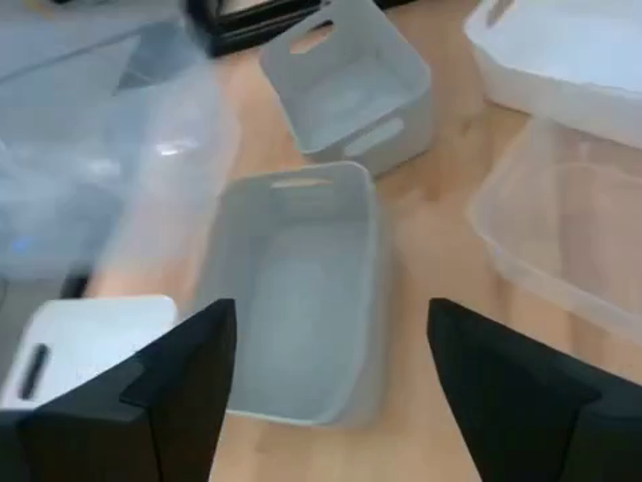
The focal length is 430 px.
fingertip approach offset of the grey-blue basket at 297,295: 27.5 centimetres
the grey-blue basket at 297,295 offset left or right of the fingertips: 0.7 centimetres to the left
